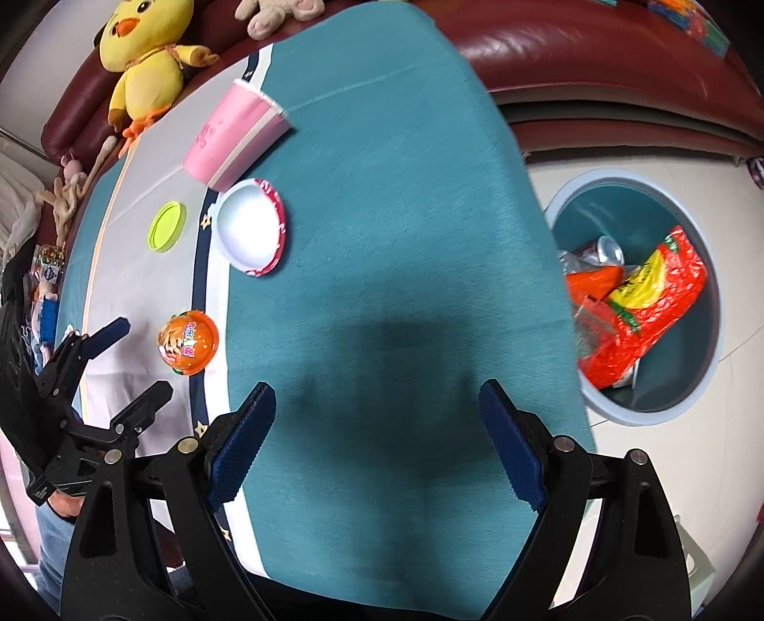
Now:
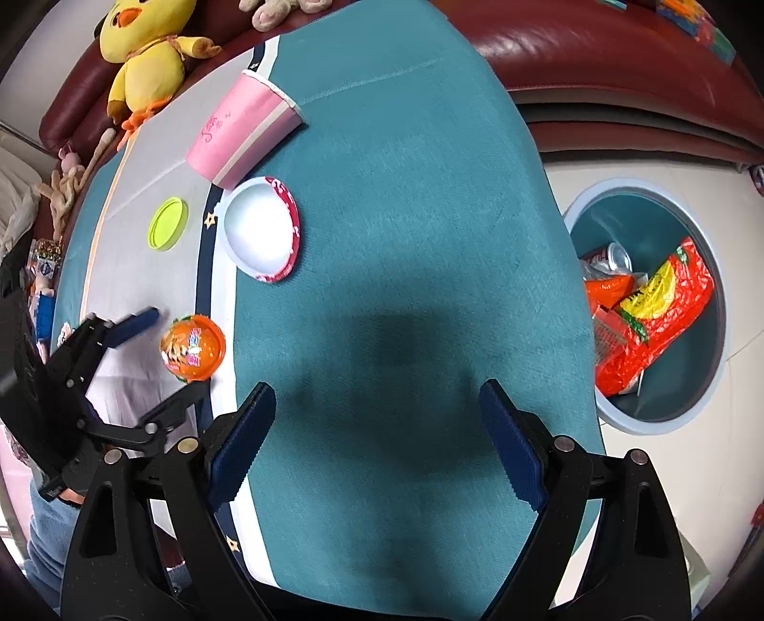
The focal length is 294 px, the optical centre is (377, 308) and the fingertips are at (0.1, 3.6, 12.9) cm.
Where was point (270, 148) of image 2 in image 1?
[261, 152]
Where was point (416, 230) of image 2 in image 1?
[394, 223]
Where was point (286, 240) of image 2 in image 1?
[273, 237]
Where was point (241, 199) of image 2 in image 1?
[233, 200]
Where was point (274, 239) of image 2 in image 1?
[262, 236]
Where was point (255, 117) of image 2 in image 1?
[245, 124]
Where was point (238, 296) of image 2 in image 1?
[230, 291]
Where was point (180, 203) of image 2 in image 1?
[178, 206]
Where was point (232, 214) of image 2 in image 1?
[224, 214]
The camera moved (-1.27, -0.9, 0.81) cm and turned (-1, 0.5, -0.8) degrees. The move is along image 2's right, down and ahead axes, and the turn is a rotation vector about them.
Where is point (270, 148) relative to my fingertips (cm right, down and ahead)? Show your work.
Same point in image 1: (261, 152)
Lens distortion: too large to triangulate
Depth by eye ≈ 19.6 cm
Right of the camera ≈ -8.4 cm
Down from the camera ≈ -12.6 cm
Offset = (right, down, depth) − fingertips = (-8.4, -12.6, 19.6) − (0.1, 3.6, 12.9) = (-8.5, -16.2, 6.7) cm
Would closing now pinch that exact spot? no
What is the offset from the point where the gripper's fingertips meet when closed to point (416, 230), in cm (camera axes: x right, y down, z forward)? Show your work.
Same point in image 1: (394, 223)
Lens distortion: small
With the camera's turn undone = (394, 223) rotated by (1, -0.5, 0.8) degrees = (393, 218)
Disparity in x = 393 − 416 = -23 px
Pixels from centre = 393 − 377 = 16 px
Depth = (focal length × move right − pixels from centre × move ahead) ÷ disparity = (294 × (-1.27) − 16 × 0.81) ÷ (-23) = (-373.38 − 12.96) ÷ (-23) = -386.34 ÷ (-23) = 16.8 cm
Right of the camera ≈ 2.3 cm
Down from the camera ≈ -4.6 cm
Offset = (right, down, depth) − fingertips = (2.3, -4.6, 16.8) − (0.1, 3.6, 12.9) = (2.2, -8.2, 3.9) cm
Would closing now pinch that exact spot? no
